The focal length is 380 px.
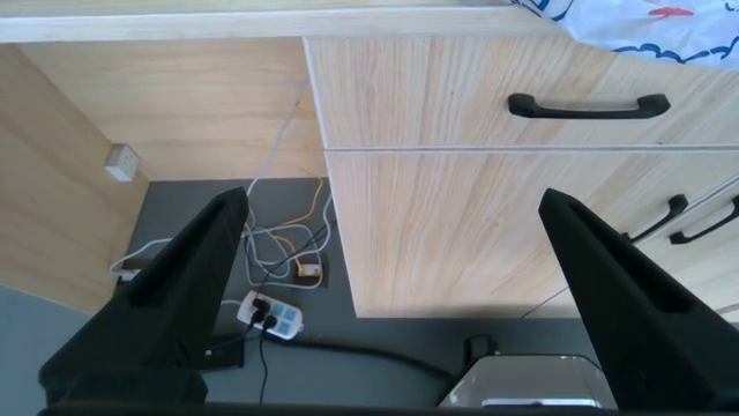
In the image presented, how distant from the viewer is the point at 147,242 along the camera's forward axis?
1.103 metres

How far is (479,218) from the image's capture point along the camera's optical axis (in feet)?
1.669

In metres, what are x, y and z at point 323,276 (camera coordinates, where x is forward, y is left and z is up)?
(1.066, 0.126, -0.168)

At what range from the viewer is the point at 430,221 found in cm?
51.1

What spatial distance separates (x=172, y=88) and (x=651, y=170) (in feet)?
3.022

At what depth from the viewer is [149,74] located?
84.3cm

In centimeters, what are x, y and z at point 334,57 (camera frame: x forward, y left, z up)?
(27.7, 2.5, 11.5)

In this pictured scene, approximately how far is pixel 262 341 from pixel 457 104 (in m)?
0.874

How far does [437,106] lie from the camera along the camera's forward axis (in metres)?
0.326

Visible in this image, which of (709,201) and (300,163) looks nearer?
(709,201)

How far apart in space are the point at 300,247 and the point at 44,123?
65.3 cm

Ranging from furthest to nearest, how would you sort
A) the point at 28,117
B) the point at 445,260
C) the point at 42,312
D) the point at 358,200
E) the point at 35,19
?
the point at 42,312 → the point at 28,117 → the point at 445,260 → the point at 358,200 → the point at 35,19

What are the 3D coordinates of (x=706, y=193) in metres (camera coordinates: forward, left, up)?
(0.450, -0.396, 0.027)

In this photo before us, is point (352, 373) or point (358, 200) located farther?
point (352, 373)

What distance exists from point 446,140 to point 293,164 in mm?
818

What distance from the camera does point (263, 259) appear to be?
1079mm

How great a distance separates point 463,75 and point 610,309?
0.241 metres

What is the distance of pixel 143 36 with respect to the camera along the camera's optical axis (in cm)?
26.7

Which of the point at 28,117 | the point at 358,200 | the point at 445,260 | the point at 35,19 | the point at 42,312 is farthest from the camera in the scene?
the point at 42,312

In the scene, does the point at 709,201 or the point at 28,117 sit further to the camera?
the point at 28,117

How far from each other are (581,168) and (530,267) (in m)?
0.303

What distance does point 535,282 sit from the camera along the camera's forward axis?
741 mm

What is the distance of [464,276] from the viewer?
2.334 feet
